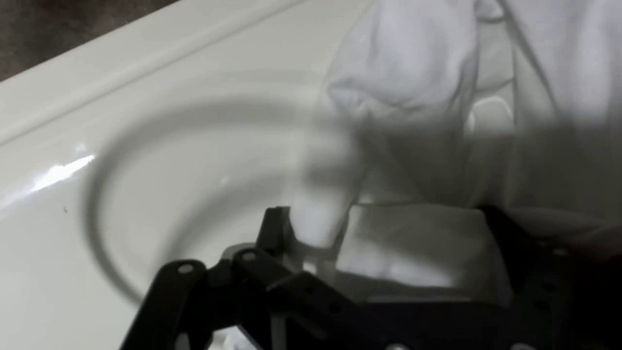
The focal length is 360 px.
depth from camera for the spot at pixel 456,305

95 mm

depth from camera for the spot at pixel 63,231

147 mm

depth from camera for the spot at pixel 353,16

169 mm

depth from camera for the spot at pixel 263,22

167 mm

